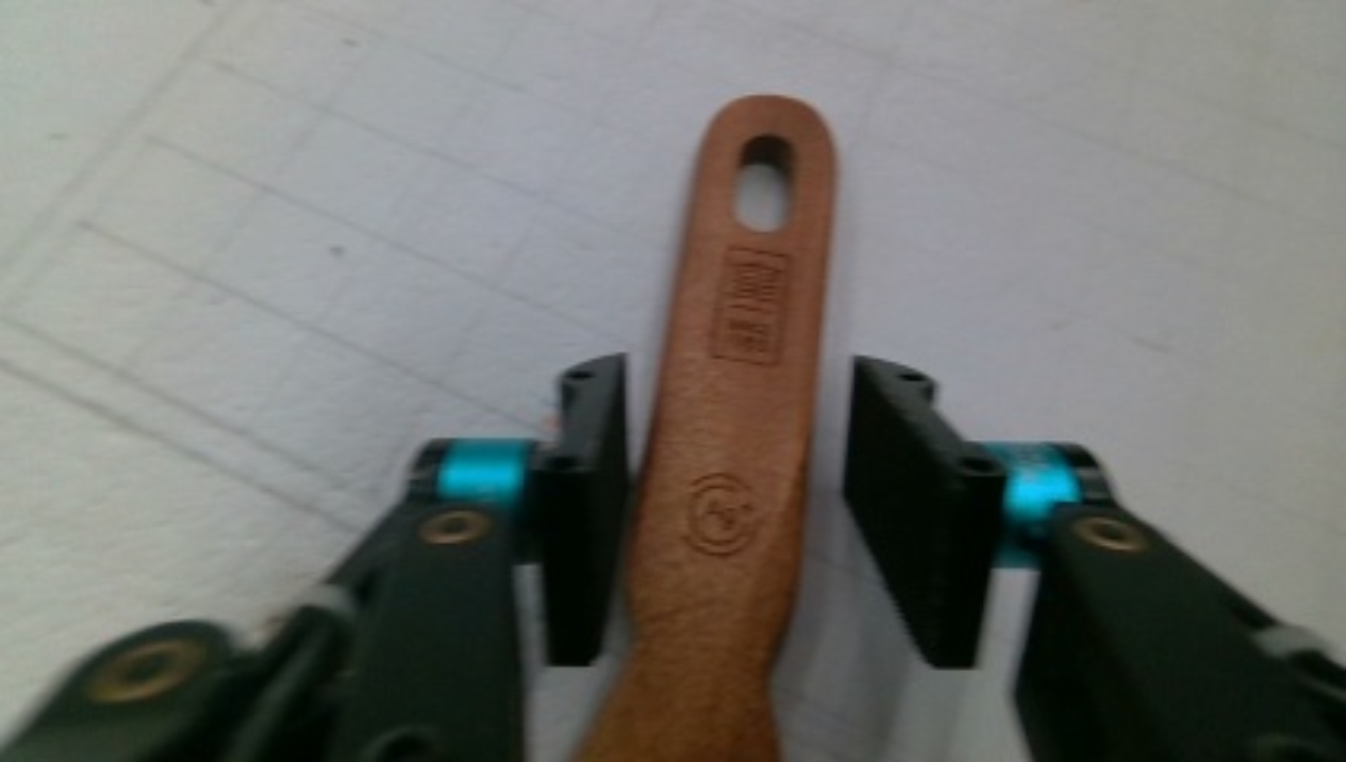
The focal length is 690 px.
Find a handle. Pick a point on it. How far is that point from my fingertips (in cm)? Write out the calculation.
Where the fingertips would meet: at (732, 426), depth ~ 11.4 cm
Handle: at (725, 455), depth ~ 10.4 cm
Forward = object depth - fingertip depth = 10.4 - 11.4 = -1.0 cm
Right of the fingertips ~ -0.2 cm
Down from the fingertips ~ 0.4 cm
Total distance = sqrt(forward**2 + right**2 + down**2) = sqrt((-1.0)**2 + (-0.2)**2 + 0.4**2) = 1.1 cm
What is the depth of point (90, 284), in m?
0.119
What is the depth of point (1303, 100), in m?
0.142
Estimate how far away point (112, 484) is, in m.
0.108
